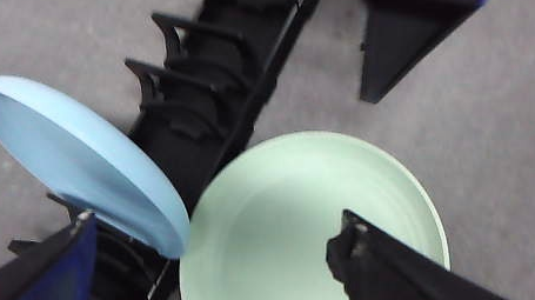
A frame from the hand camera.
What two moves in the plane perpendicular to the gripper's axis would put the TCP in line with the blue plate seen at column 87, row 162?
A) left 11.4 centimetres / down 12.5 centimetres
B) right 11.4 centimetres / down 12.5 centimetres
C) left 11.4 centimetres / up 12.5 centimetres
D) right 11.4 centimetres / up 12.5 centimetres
A
